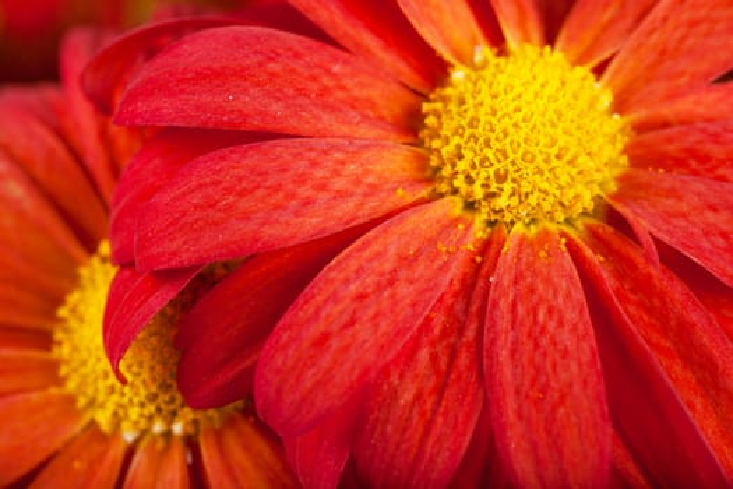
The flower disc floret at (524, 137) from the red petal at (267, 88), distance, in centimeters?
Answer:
I get 2.2 centimetres.
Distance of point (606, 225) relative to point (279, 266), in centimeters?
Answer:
Straight line: 2.8 centimetres.
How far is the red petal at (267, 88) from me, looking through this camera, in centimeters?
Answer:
It's 11.9 centimetres away.
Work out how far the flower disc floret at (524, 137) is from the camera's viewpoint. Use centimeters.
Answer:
12.3 centimetres.
